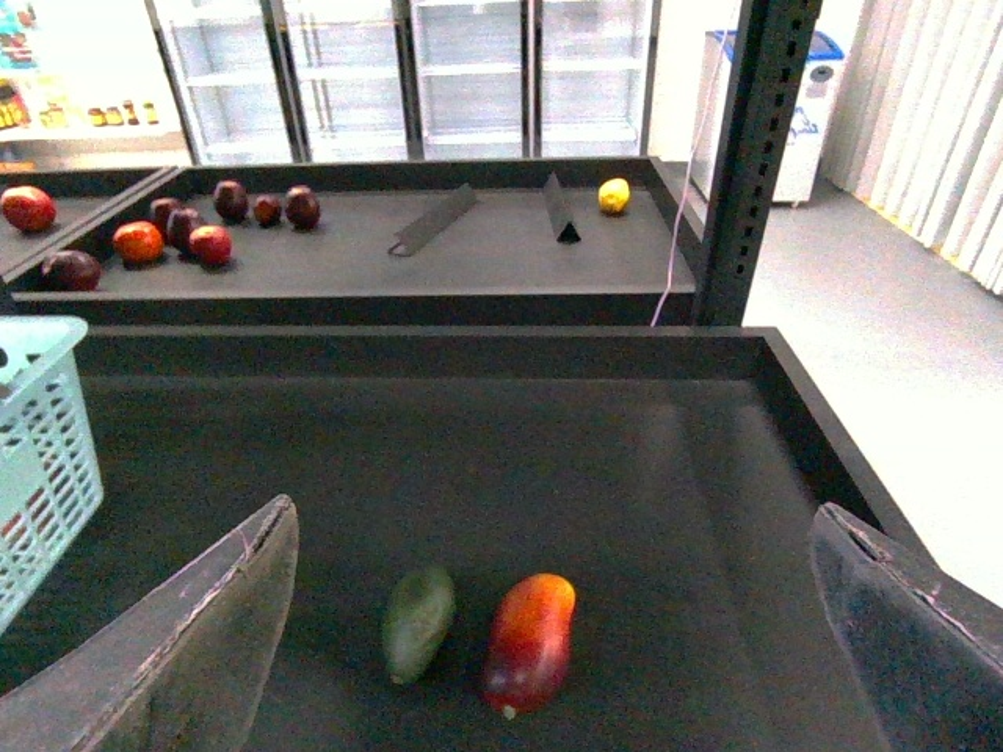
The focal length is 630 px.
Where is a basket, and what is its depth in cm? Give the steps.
Pixel: (39, 453)
Opposite edges: (51, 317), (51, 571)
Span in pixels = 571 - 317 = 254 px
Physical span ~ 23.4 cm
Distance = focal length * physical span / span in pixels = 630 * 23.4 / 254 = 58.0 cm
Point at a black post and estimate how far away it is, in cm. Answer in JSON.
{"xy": [753, 157], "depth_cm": 71.3}
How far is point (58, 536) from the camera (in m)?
0.569
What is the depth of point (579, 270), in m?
1.127
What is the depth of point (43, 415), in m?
0.534
